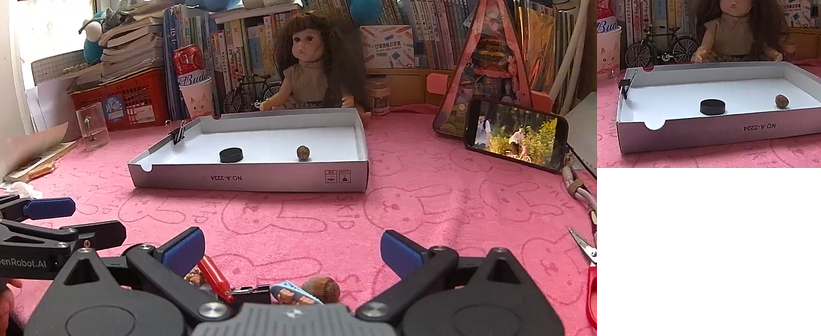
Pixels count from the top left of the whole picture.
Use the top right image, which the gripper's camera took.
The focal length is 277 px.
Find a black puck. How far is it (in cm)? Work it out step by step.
Pixel: (712, 106)
Edges: (699, 107), (725, 107)
Span in the image = 725 - 699 = 26 px
Real span ~ 3.3 cm
Distance = focal length * real span / span in the image = 277 * 3.3 / 26 = 35.2 cm
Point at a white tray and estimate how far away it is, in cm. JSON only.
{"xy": [737, 130], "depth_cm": 29.0}
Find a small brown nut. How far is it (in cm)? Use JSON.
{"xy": [781, 101], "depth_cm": 38.7}
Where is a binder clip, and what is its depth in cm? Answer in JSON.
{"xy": [624, 86], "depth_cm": 36.9}
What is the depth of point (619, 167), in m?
0.25
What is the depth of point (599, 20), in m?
0.47
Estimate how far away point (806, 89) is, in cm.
45.4
